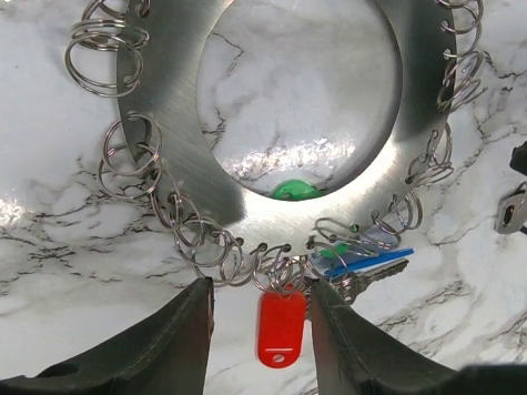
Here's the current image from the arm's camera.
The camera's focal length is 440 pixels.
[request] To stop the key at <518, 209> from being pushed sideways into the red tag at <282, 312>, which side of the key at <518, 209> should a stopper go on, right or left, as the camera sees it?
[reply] left
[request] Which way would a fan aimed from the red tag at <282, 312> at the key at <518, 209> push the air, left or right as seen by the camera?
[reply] right
